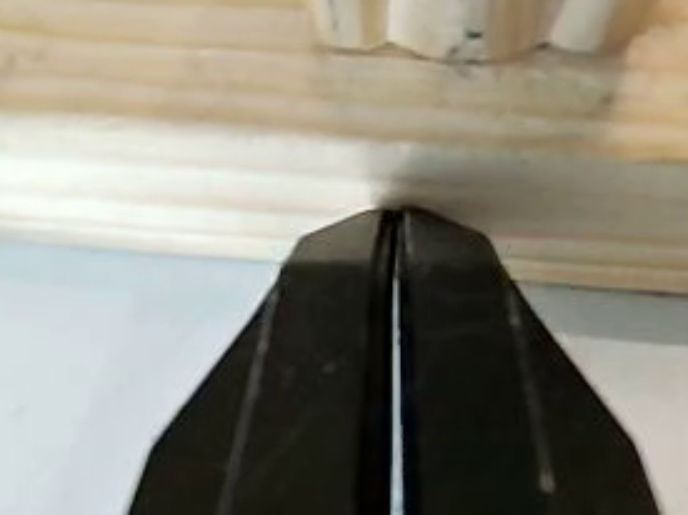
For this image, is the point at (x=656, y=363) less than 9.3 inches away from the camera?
Yes.

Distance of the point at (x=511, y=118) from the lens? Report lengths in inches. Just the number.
3.3

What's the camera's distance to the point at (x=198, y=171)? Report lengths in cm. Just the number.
9.5

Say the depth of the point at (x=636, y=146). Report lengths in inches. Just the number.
3.1

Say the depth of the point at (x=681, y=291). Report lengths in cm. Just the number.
10.3

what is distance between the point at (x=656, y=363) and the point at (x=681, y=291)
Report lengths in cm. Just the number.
1.1

